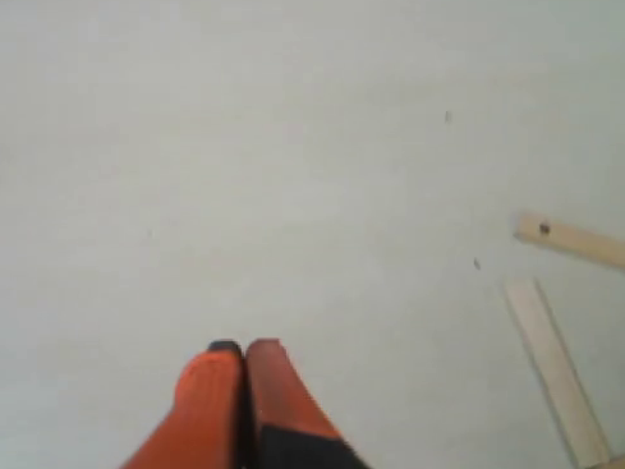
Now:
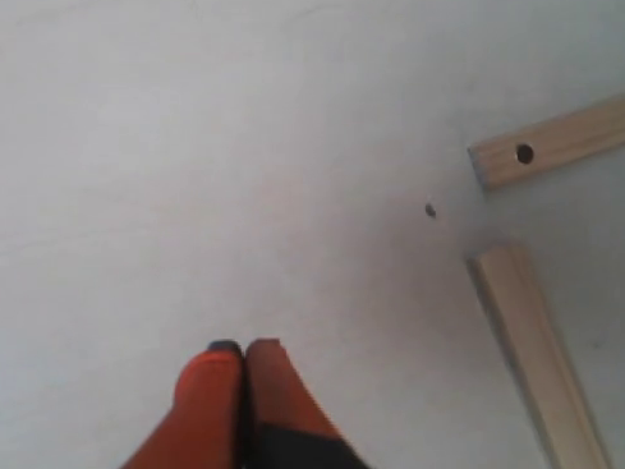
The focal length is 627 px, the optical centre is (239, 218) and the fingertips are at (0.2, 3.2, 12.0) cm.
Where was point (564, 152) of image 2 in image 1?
[572, 244]
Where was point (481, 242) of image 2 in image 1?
[511, 276]
